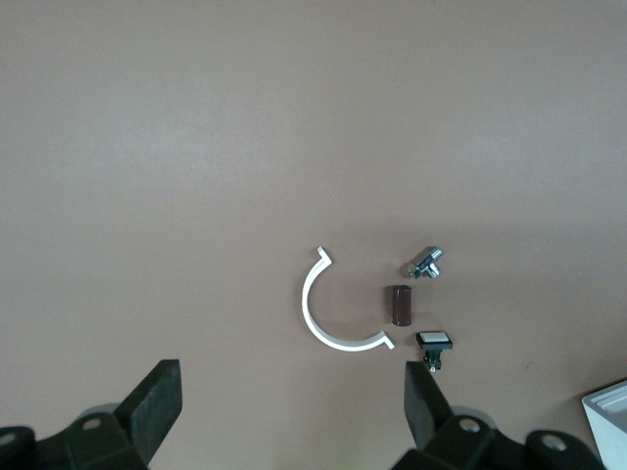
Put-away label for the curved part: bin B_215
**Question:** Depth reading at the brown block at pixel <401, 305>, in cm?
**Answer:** I'd estimate 60 cm.

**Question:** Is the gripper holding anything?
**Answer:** No, the gripper's jaws are open and nothing is held between them.

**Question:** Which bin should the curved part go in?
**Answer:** Bin B_215

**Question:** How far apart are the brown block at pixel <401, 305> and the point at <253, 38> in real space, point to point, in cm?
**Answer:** My estimate is 46 cm.

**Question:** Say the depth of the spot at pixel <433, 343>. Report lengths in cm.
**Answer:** About 60 cm from the camera.

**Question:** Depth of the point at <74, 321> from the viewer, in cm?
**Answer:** 61 cm, roughly.

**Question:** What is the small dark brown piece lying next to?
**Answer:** It lies between a shiny silver metal fitting and a small black part with a pale top, to the right of a white curved piece.

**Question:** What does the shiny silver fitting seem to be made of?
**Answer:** It seems to be made of metal.

